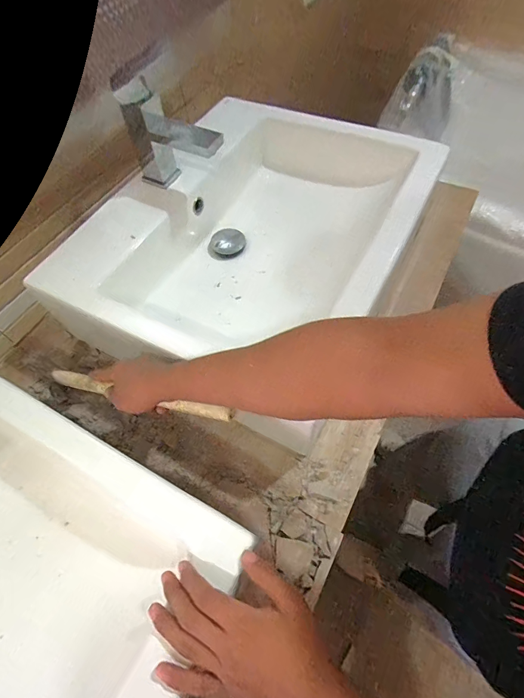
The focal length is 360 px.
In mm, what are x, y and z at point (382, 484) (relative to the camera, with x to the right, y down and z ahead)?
(373, 420, 1129)

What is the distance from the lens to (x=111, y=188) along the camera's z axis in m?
0.626

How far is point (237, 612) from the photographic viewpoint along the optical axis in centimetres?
29.2

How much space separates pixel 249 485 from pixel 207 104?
0.940 m

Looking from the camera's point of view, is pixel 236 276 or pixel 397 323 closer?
pixel 397 323

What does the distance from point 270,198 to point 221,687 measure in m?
0.739

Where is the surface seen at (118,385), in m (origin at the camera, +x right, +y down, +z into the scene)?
(-0.165, 0.042, 0.419)

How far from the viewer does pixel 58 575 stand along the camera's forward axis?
41.9 cm

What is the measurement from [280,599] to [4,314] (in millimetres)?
656

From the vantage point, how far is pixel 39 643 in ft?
1.275

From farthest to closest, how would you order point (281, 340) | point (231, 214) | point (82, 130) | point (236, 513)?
1. point (231, 214)
2. point (82, 130)
3. point (236, 513)
4. point (281, 340)

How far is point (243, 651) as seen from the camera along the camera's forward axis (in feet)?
0.921

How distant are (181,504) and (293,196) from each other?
62.6 centimetres

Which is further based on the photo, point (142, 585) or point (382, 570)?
point (382, 570)

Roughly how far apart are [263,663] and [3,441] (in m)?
0.409

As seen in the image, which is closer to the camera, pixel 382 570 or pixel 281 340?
pixel 281 340

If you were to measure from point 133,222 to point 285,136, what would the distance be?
38.4cm

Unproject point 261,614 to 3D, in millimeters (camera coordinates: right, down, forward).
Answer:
(0, 212, 291)

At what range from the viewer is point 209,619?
29.1 centimetres

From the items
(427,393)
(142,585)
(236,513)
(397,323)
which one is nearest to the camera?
(427,393)

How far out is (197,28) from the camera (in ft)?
2.633

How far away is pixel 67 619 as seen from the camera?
0.393 metres

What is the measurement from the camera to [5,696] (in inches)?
14.43
